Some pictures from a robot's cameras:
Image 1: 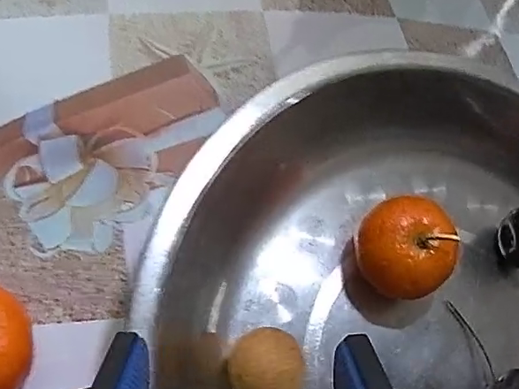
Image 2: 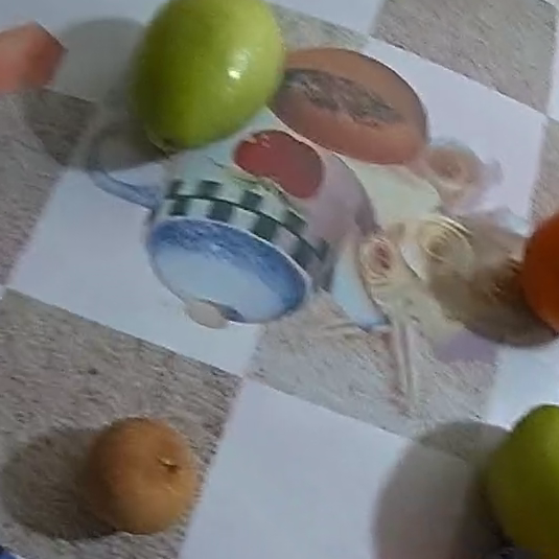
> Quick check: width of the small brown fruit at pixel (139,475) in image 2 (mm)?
26
